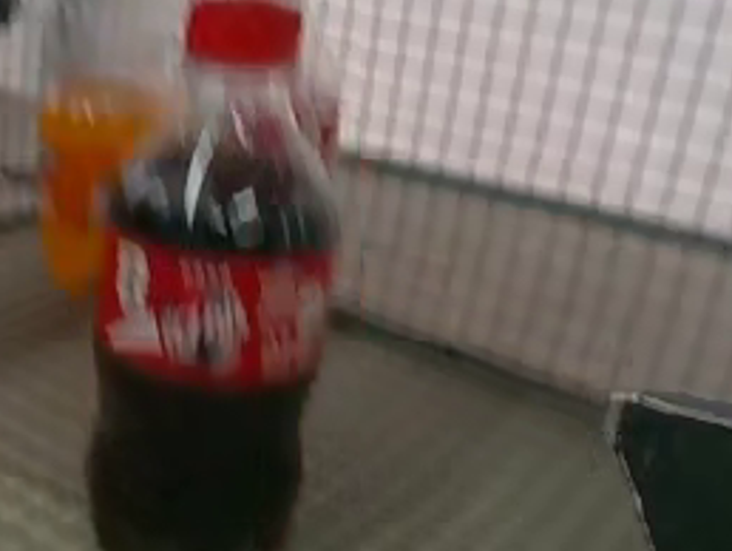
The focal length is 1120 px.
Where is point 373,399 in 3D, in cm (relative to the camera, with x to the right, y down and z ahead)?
(0.1, 4.4, 40.4)

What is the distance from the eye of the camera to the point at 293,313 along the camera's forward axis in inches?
11.29

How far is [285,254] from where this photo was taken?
0.910 feet

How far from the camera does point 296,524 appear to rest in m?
0.328

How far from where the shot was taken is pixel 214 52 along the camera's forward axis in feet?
0.906

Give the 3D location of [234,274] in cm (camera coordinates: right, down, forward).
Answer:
(-3.3, 0.0, 27.4)

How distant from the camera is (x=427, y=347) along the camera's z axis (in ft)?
1.456

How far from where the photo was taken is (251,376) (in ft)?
0.943

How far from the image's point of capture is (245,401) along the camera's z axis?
0.291 meters

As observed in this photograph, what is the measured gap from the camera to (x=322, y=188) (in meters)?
0.288

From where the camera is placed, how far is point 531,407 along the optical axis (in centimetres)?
41.7

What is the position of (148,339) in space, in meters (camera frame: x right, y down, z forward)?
(-0.055, 0.016, 0.282)
